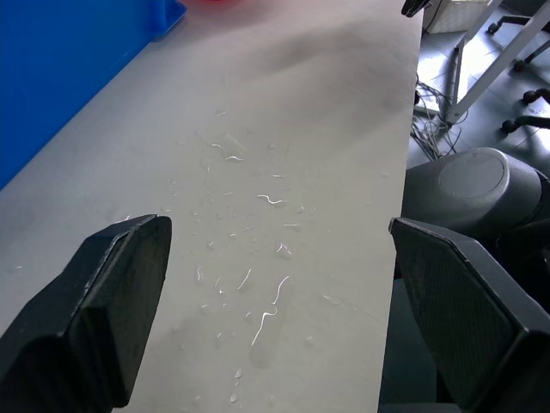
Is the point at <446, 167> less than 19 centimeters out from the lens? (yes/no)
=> No
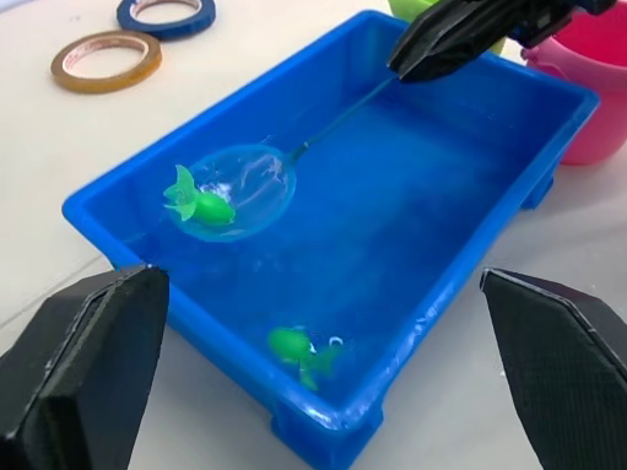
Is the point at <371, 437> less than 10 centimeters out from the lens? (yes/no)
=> No
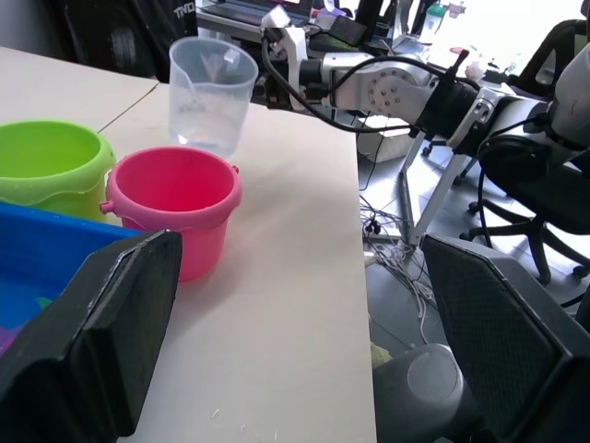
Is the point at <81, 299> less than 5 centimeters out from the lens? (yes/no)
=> No
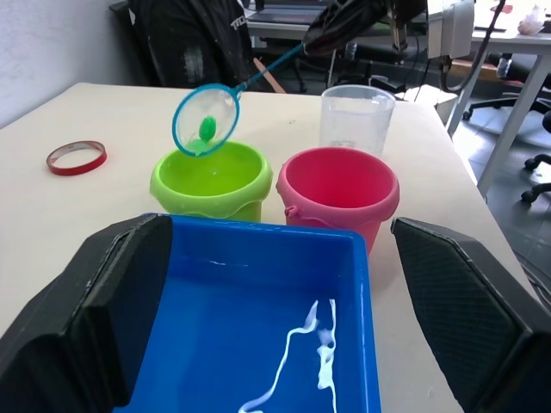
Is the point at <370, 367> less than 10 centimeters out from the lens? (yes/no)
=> No
